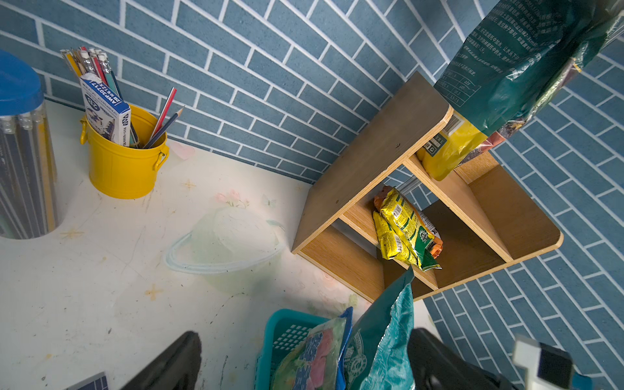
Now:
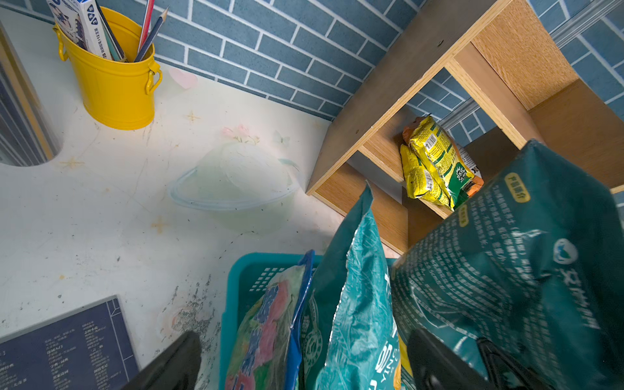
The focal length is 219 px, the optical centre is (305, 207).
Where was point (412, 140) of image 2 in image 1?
[383, 210]
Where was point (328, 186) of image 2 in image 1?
[312, 245]
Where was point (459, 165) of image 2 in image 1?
[421, 228]
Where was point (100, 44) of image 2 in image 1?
[124, 136]
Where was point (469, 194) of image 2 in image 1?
[432, 253]
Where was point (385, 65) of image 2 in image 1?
[358, 147]
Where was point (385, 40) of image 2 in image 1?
[355, 126]
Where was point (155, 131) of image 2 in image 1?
[154, 199]
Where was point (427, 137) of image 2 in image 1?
[394, 208]
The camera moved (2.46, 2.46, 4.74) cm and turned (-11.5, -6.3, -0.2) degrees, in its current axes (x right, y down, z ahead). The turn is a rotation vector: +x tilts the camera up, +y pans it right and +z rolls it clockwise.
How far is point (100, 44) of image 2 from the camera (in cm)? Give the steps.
In image 1: (124, 136)
Lens distortion: small, but non-square pixels can throw off triangulation
Estimated depth: about 25.8 cm
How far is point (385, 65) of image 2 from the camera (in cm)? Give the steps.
In image 1: (358, 147)
Lens distortion: small, but non-square pixels can throw off triangulation
Estimated depth: about 44.8 cm
